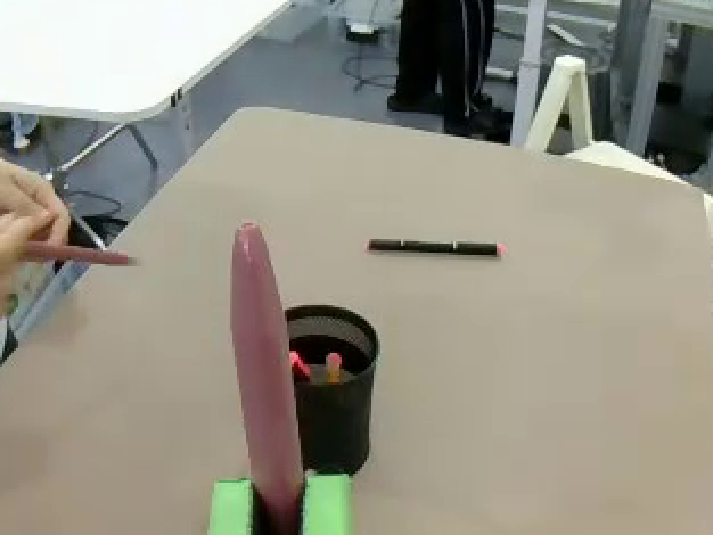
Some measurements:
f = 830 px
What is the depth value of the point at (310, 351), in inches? Roughly 23.5 inches.
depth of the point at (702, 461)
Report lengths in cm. Roughly 60.8 centimetres.
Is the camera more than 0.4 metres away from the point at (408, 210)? Yes.
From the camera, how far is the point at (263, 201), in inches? Roughly 34.8 inches.
